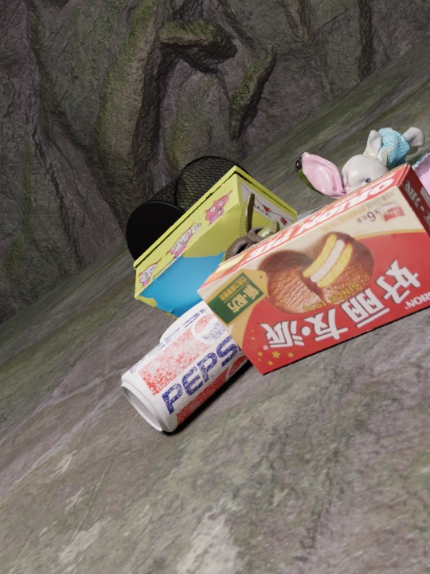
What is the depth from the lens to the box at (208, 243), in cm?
99.9
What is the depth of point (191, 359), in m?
0.742
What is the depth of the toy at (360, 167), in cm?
106.4
